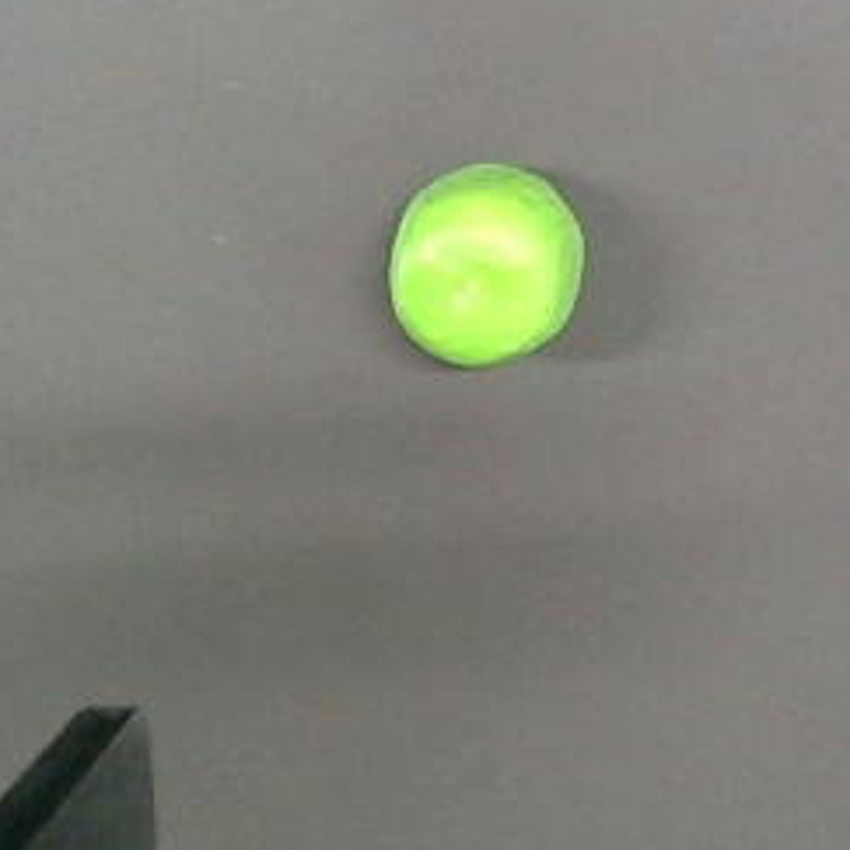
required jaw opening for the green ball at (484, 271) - 0.068 m
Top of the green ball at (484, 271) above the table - 0.079 m
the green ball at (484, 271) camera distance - 0.479 m
